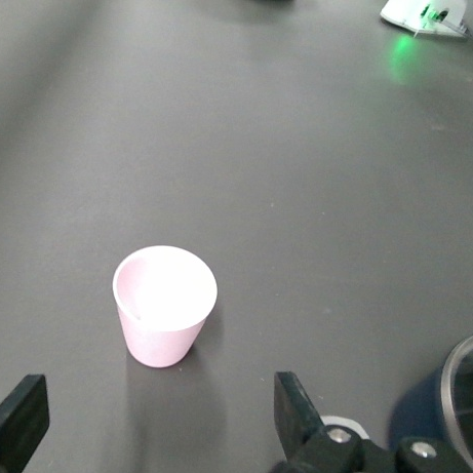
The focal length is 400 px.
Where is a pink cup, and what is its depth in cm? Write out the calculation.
Location: (165, 287)
Opposite edges: (154, 246), (181, 358)
Span in pixels = √((181 − 154)² + (358 − 246)²) = 115 px
Real span ≈ 9.2 cm
Distance from the camera = focal length × real span ÷ span in pixels = 400 × 9.2 ÷ 115 = 32.0 cm
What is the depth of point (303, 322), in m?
0.381
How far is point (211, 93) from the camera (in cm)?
66.4
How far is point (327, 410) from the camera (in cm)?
32.5
